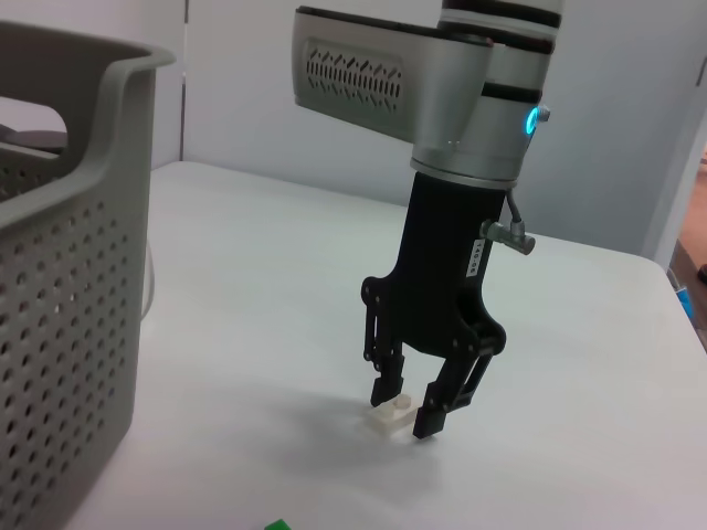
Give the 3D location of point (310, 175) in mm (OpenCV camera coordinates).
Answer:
(-44, -120, 847)

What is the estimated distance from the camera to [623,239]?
84.6 cm

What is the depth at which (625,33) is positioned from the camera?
0.754 meters

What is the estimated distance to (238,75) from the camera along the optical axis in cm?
81.1

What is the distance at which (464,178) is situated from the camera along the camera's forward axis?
0.300 metres

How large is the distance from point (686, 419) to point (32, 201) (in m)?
0.422

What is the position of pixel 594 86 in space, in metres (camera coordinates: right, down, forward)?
(0.285, -0.211, 0.780)

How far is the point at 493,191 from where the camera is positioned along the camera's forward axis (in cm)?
30.5

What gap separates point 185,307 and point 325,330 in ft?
0.345

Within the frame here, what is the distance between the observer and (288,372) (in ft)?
1.430

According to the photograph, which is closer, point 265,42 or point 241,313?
point 241,313

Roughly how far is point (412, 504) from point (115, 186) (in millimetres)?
208

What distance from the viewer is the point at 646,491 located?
37.6 cm

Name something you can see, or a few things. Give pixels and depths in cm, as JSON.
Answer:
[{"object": "small white block", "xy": [389, 414], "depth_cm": 39.1}]

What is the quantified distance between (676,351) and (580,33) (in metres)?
0.393

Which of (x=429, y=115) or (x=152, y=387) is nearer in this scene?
(x=429, y=115)

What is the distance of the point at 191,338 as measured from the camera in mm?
459

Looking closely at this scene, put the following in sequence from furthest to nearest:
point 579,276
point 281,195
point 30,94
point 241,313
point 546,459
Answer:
point 281,195
point 579,276
point 241,313
point 546,459
point 30,94
